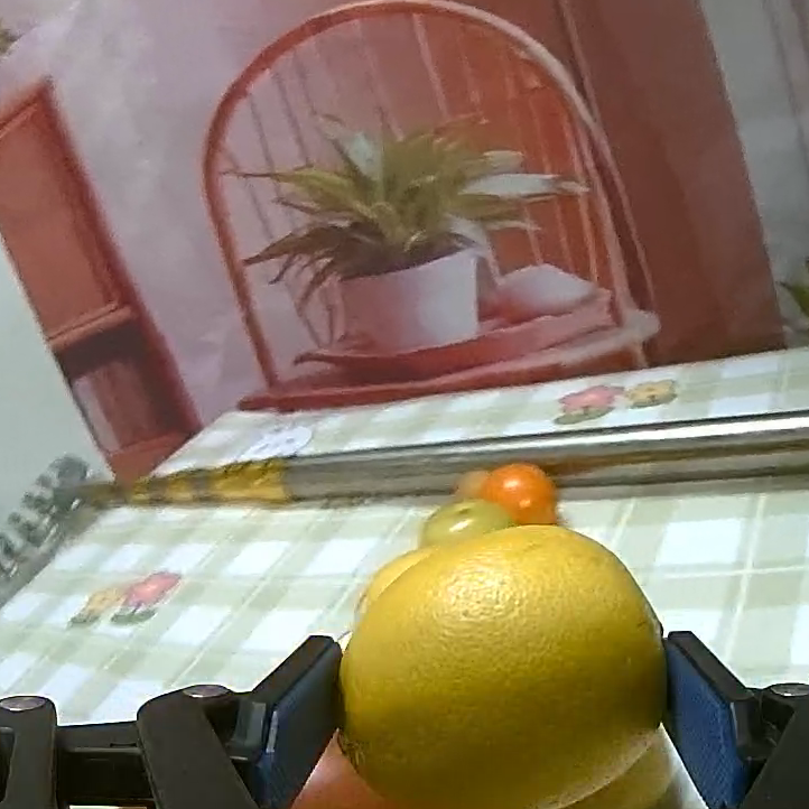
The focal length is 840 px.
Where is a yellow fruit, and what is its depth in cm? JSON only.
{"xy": [504, 680], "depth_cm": 11.7}
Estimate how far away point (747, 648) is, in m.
0.297
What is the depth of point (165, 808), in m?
0.069
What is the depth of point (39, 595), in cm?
54.2
